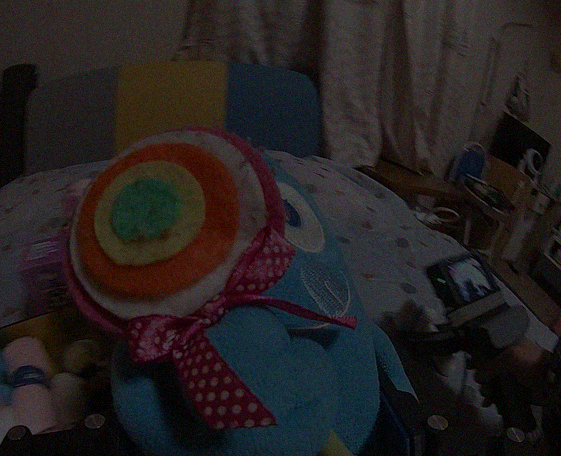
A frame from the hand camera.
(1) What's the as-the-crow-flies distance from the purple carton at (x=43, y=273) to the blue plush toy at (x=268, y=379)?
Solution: 0.312 m
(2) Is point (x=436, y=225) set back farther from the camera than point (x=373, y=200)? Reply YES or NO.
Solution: YES
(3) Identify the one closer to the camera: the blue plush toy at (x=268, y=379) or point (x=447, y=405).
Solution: The blue plush toy at (x=268, y=379)
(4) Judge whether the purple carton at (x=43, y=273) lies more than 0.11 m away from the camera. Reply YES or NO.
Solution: YES
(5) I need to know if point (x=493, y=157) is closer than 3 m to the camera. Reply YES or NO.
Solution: YES
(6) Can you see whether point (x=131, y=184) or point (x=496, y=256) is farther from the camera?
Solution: Point (x=496, y=256)
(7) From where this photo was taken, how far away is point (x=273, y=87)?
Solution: 1.015 m
